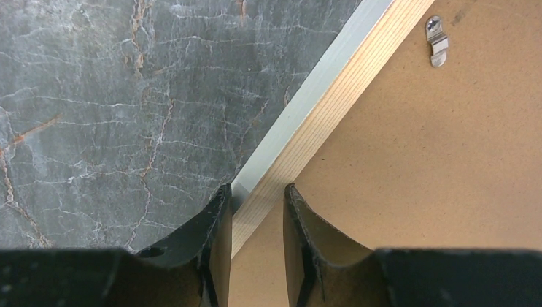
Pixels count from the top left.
Prompt: Please give distance of point x=279, y=85 from point x=113, y=22. I need it in inches. Answer in JSON.
Response: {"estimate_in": 2.7}

Prompt: Tell me which of point x=69, y=154 and point x=31, y=260 sits nearer to the lens. Answer in JSON.
Response: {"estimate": "point x=31, y=260"}

Prompt: Determine the distance from point x=292, y=123 to point x=69, y=154. I need it in inches. Answer in JSON.
Response: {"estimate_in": 3.8}

